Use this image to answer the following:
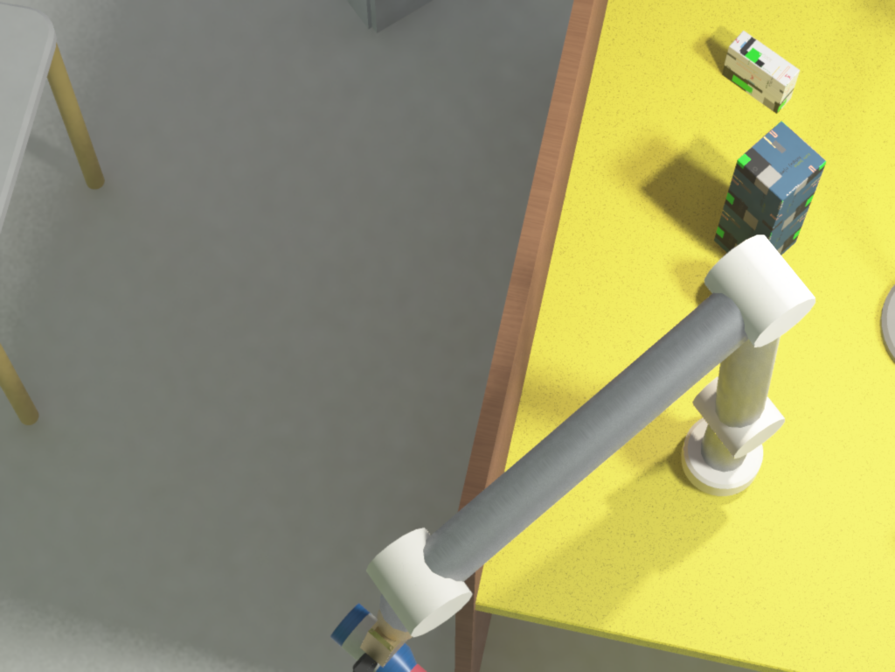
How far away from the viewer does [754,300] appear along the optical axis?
5.913ft

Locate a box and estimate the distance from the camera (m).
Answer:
[759,72], 2.454 m

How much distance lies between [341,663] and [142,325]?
0.584 m

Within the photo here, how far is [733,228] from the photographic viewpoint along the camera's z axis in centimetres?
237.6

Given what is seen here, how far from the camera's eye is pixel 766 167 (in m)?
2.241

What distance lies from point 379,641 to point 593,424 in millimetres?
325

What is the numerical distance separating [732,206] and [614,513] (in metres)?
0.365

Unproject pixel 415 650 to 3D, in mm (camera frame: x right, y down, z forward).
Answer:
(-44, 433, 2894)

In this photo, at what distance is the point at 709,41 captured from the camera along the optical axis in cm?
254.0

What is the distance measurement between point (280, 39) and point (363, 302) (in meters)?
0.458

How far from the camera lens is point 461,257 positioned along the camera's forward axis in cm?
310.9

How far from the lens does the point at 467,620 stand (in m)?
2.325

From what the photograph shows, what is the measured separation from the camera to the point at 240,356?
120.17 inches

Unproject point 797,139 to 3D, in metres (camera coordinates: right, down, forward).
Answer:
(0.375, -0.210, 2.253)

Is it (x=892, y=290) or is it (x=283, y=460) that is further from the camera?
(x=283, y=460)

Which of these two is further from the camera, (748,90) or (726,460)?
(748,90)

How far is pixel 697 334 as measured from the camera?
182.1 cm

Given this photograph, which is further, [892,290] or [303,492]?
[303,492]
